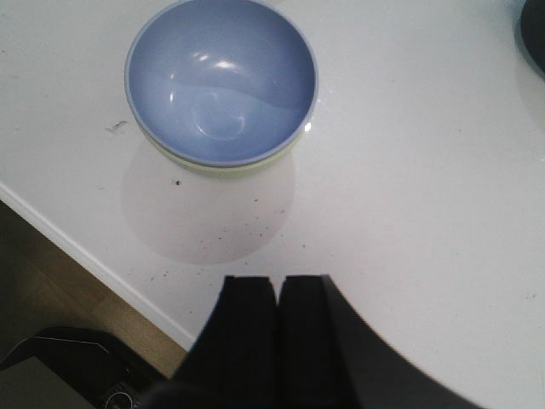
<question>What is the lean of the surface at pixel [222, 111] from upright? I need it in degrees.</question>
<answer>79</answer>
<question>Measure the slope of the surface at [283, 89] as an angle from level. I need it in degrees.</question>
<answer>52</answer>
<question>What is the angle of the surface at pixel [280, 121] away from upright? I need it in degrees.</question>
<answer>46</answer>
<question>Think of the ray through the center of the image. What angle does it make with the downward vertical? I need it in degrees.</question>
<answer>22</answer>
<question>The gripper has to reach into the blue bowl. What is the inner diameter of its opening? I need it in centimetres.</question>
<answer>12.7</answer>
